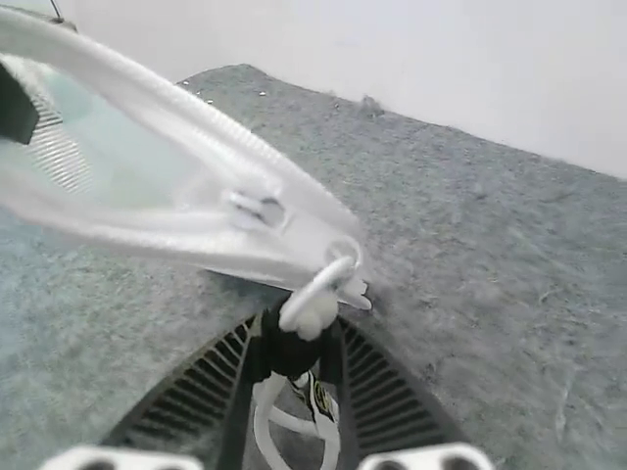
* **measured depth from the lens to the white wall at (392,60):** 17.1 inches
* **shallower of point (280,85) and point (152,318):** point (152,318)
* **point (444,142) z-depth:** 16.0 inches
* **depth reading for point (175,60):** 27.5 inches
